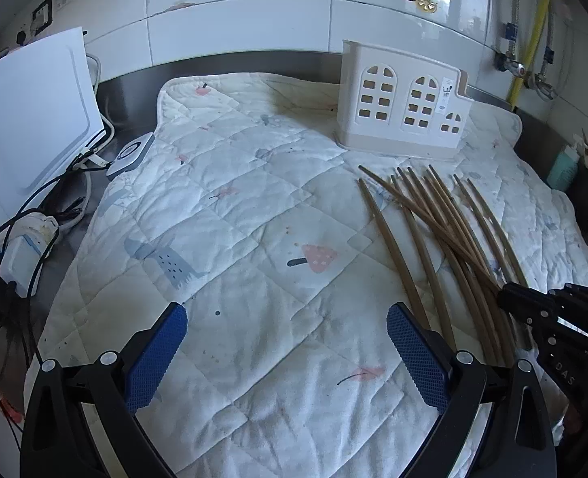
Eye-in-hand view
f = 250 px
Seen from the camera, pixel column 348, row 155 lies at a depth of 29 cm.
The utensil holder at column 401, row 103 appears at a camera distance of 25 cm.
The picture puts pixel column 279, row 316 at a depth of 15 cm.
